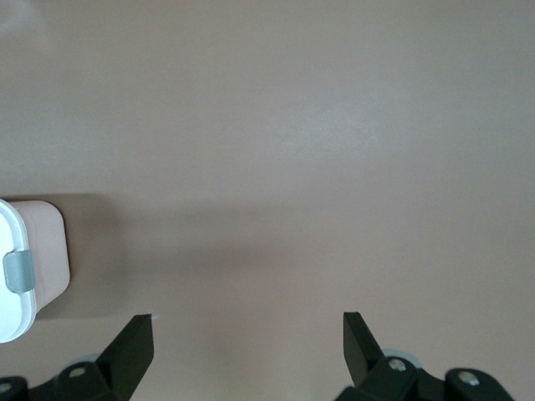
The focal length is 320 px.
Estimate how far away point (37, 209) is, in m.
0.569
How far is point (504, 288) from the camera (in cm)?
62.1
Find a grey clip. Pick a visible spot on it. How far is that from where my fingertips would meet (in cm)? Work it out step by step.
Where the fingertips would meet: pixel (248, 319), depth ~ 16.4 cm
Grey clip: pixel (19, 271), depth ~ 48.9 cm
Forward = object depth - fingertip depth = 48.9 - 16.4 = 32.5 cm
Right of the fingertips ~ -37.1 cm
Down from the fingertips ~ 4.7 cm
Straight-line distance = sqrt(forward**2 + right**2 + down**2) = sqrt(32.5**2 + (-37.1)**2 + 4.7**2) = 49.5 cm
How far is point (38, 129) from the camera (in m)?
0.618
